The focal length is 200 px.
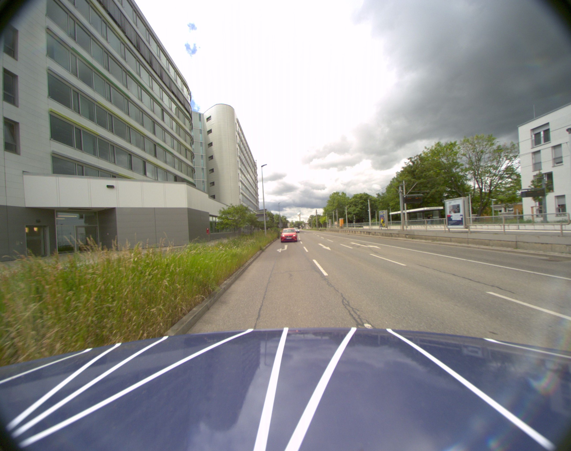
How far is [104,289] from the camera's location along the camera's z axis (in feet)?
8.72

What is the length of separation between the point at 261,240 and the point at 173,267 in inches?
520

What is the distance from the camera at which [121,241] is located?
644 inches

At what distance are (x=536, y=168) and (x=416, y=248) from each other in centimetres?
2775

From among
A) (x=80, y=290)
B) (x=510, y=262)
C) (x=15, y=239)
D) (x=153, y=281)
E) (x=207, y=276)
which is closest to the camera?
(x=80, y=290)

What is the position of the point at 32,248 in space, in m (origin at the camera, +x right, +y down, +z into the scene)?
(-21.10, 1.71, 16.68)

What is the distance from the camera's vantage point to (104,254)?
50.0 ft

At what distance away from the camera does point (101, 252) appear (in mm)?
17716

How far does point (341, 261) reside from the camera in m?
9.84

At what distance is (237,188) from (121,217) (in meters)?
34.5

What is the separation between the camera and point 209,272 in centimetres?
479

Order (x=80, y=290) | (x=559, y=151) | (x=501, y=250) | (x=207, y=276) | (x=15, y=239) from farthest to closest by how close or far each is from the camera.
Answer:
(x=559, y=151) → (x=15, y=239) → (x=501, y=250) → (x=207, y=276) → (x=80, y=290)

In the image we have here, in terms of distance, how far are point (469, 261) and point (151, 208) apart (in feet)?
71.5

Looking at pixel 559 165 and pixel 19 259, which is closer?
pixel 19 259

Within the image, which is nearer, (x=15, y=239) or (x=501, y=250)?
(x=501, y=250)

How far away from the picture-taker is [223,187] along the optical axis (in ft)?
157

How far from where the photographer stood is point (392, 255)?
11194 millimetres

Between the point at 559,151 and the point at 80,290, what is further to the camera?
the point at 559,151

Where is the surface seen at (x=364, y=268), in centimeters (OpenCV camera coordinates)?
(310, 163, 803)

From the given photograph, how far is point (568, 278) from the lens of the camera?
5720mm

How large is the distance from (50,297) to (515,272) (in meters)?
11.1

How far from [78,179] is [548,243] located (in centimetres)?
2745

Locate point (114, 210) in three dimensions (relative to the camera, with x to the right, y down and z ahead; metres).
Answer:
(-13.98, -1.39, 16.28)
